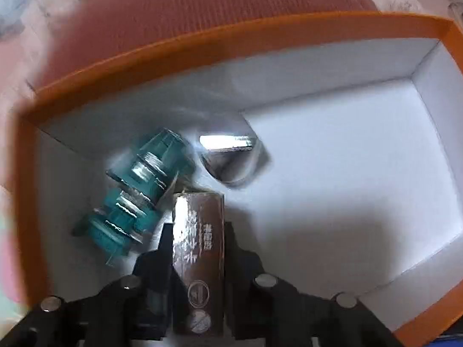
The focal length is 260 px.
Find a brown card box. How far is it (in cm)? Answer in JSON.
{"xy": [198, 213], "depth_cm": 9.8}
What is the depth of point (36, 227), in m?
0.087
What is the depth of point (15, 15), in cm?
47.9
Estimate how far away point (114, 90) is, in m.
0.098
